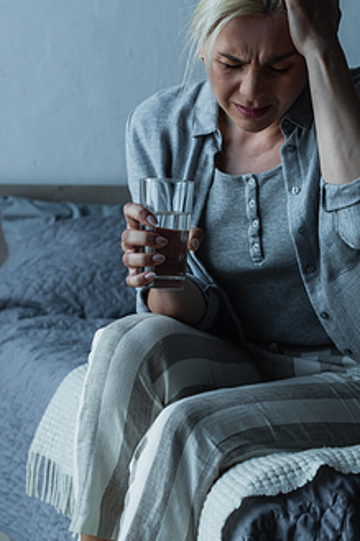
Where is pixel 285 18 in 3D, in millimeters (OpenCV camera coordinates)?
(134, -318, 1583)

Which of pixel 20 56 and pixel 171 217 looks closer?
pixel 171 217

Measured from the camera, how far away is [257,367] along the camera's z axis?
5.70ft

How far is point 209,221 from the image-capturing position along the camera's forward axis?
1.73 metres

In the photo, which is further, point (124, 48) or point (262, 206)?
point (124, 48)

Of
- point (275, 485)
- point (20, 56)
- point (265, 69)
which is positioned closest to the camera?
point (275, 485)

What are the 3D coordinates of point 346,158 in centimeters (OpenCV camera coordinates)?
(21, -14, 153)

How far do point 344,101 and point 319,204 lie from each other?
0.50 feet

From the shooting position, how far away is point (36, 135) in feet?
10.5

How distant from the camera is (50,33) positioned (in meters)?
3.19

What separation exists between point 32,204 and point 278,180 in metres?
1.52

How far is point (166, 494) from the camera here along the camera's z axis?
140 cm

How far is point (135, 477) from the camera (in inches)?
56.5

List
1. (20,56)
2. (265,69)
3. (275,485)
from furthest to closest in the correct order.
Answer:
(20,56)
(265,69)
(275,485)

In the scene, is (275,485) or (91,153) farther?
(91,153)

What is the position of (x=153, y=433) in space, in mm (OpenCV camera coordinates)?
(-31, 190, 1436)

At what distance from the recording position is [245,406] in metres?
1.47

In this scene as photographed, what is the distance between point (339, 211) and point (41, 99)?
1.78 metres

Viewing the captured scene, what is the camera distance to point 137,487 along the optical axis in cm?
142

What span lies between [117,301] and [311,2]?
1393 millimetres

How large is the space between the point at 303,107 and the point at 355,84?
81 millimetres

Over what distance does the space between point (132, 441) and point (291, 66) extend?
53 centimetres

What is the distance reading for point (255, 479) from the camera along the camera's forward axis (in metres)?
1.36
